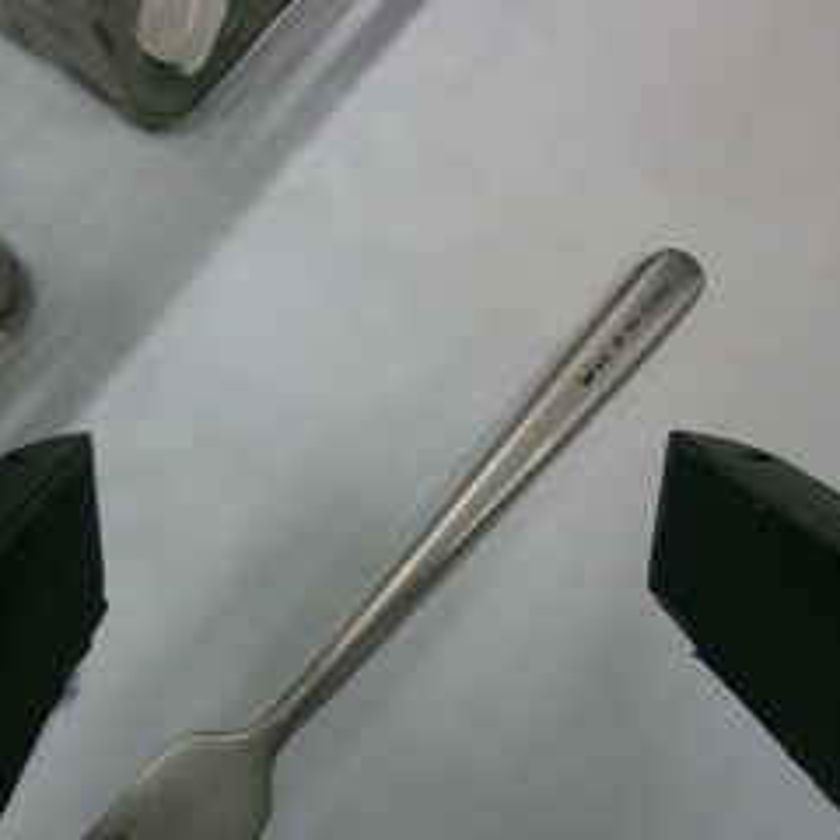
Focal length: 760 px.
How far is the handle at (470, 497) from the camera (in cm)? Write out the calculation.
Real size ~ 12.7 cm
Opposite edges: (261, 726), (689, 259)
Size in the image = sqrt((689 - 261)**2 + (726 - 259)**2) = 633 px
Distance from the camera = focal length * real size / size in the image = 760 * 12.7 / 633 = 15.2 cm
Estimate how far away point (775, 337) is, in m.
0.16
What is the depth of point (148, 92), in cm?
15.5
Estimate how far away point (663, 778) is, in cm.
13.7
